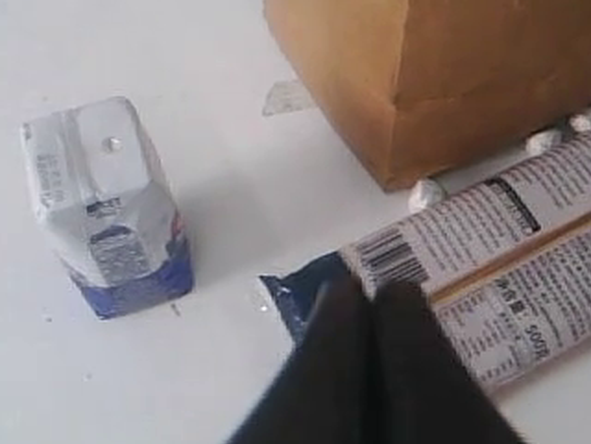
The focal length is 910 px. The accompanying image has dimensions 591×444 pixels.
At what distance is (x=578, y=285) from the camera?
0.404m

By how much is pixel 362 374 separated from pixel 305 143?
384 mm

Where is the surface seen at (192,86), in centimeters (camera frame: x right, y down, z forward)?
(-5.6, -7.4, 49.4)

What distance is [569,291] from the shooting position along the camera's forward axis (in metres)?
0.404

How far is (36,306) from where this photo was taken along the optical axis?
0.437m

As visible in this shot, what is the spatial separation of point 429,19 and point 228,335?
17.4 cm

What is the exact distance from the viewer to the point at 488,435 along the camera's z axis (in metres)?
0.083

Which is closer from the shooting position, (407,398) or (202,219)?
(407,398)

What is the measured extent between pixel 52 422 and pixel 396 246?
165mm

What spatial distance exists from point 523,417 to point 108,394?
0.590ft

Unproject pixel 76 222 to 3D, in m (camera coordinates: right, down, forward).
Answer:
(-0.082, 0.000, 0.355)

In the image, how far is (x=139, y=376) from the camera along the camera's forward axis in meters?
0.420

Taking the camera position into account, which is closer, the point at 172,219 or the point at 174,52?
the point at 172,219

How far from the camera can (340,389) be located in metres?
0.091

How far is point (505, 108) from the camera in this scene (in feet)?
1.378

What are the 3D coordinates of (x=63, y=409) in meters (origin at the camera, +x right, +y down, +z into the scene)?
(-0.098, 0.079, 0.414)

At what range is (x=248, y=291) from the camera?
43.6 centimetres

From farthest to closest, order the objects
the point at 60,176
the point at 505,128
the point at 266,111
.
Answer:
the point at 266,111 → the point at 505,128 → the point at 60,176

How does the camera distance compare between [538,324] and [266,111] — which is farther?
[266,111]

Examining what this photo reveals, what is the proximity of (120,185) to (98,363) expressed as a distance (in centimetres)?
10.8

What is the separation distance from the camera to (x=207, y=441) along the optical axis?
40.5 cm

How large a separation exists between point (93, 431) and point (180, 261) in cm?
7.8

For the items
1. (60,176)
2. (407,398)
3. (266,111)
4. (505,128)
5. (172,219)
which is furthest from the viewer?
(266,111)
